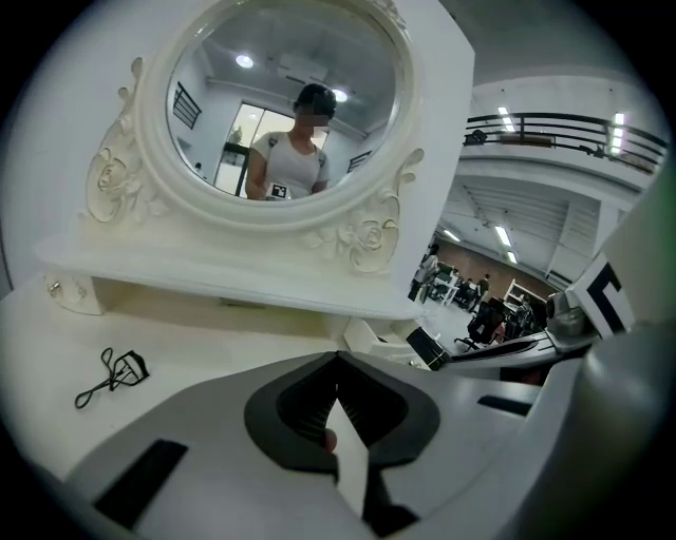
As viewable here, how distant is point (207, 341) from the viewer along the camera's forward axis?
6.84 inches

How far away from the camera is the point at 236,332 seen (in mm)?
211

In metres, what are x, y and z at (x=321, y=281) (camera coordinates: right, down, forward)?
(-0.026, 0.016, 0.276)

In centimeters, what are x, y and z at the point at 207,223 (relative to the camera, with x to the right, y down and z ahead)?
(-20.1, -7.7, 20.4)

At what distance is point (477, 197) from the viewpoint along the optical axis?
2.284m

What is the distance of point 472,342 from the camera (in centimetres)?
229.6

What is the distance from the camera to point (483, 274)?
10.176ft

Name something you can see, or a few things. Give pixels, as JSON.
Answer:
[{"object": "railed mezzanine", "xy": [570, 133]}]

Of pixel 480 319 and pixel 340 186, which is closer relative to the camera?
pixel 340 186

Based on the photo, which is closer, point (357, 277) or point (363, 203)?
point (363, 203)

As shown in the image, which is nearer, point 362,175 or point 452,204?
point 362,175

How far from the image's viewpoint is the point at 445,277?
12.121ft

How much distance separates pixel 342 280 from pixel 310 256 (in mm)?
80

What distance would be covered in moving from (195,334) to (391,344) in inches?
10.57

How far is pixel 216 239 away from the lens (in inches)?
8.76

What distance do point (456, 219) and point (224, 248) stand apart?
4.559m

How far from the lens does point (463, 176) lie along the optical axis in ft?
5.916

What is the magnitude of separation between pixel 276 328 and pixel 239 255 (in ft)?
0.454
